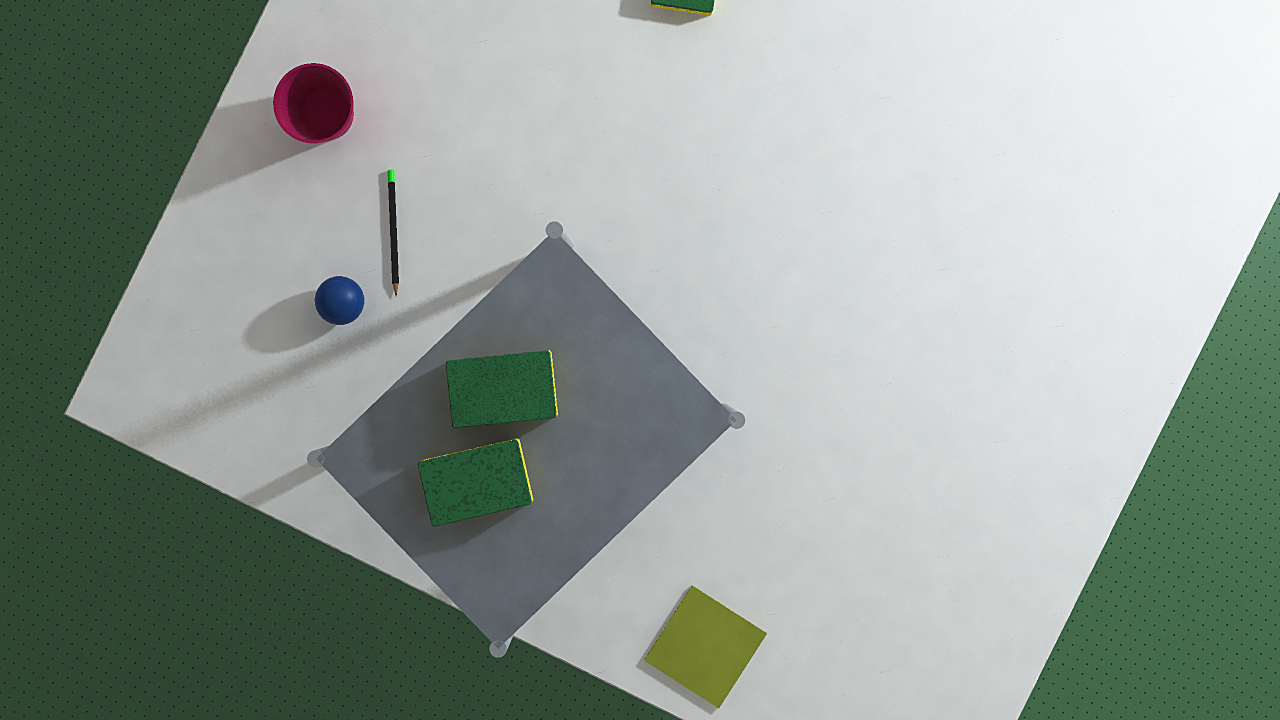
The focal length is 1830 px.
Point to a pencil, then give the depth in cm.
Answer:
(393,229), 213.7 cm

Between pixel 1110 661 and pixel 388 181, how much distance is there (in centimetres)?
153.1

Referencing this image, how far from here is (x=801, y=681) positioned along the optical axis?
7.044 ft

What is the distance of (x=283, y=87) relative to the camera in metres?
2.065

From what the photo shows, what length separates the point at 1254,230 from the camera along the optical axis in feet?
7.036

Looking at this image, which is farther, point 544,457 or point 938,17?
point 938,17

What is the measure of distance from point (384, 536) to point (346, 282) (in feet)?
0.989

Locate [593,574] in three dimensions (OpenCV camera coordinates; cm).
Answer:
(-5.4, 25.1, 214.7)

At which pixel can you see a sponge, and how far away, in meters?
(475, 482), 1.824 meters

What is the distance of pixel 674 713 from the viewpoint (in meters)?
2.147

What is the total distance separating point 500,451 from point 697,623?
435mm

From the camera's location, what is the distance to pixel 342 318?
2.099m

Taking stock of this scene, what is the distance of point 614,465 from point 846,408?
39.8 centimetres

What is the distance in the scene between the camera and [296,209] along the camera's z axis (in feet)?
7.035

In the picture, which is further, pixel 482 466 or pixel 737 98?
pixel 737 98

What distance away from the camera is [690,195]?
214.4 centimetres

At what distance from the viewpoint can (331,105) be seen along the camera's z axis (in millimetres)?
2140

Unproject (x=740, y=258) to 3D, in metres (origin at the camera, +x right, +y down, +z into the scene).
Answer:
(0.118, -0.119, 2.145)

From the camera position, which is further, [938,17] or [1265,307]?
[1265,307]
